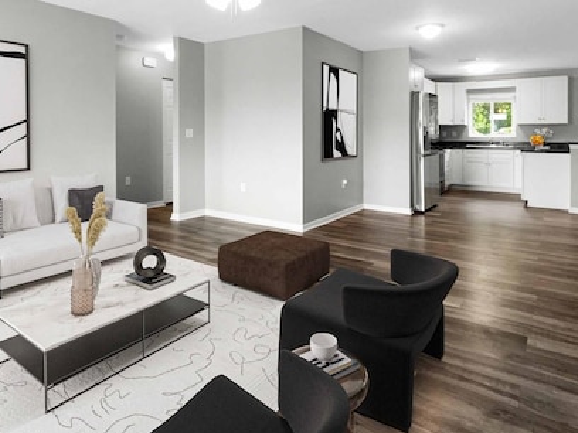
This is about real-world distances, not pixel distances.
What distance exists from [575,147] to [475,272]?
439 centimetres

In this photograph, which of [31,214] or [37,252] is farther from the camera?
[31,214]

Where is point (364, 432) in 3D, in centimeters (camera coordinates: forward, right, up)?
(190, 33, -94)

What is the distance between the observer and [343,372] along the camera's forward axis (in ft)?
5.09

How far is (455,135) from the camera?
10.3 metres

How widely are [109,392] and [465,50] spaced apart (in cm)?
699

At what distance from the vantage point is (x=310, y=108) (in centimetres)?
559

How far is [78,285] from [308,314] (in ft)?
3.96

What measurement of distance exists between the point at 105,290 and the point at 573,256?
4.50 metres

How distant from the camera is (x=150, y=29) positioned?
5.38 m

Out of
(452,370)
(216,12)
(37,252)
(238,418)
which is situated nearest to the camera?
(238,418)

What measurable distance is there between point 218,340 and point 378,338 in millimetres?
1158

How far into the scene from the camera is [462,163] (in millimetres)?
9781

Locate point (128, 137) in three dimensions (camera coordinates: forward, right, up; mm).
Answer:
(6734, -2627, 1297)

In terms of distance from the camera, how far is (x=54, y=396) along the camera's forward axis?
2.10 metres

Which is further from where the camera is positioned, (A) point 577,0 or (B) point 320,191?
(B) point 320,191

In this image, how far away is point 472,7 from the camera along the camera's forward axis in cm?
454

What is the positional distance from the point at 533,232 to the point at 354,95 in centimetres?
325

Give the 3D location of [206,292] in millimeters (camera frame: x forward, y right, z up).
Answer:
(3378, -664, -595)

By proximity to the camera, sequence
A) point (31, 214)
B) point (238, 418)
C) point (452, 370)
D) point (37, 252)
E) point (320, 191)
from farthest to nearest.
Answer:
point (320, 191), point (31, 214), point (37, 252), point (452, 370), point (238, 418)

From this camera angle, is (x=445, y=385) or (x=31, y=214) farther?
(x=31, y=214)

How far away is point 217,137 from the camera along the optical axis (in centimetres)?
636

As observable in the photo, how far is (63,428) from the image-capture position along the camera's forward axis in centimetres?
190
